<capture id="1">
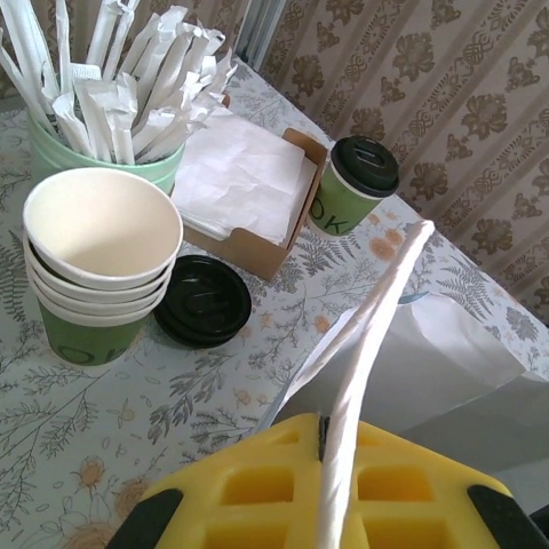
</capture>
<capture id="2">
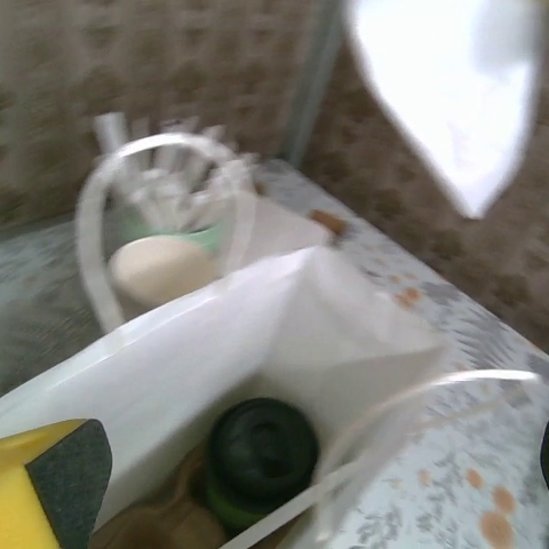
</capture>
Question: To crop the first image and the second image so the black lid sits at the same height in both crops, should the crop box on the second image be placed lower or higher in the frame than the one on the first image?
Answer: lower

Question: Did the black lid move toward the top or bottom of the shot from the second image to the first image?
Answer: top

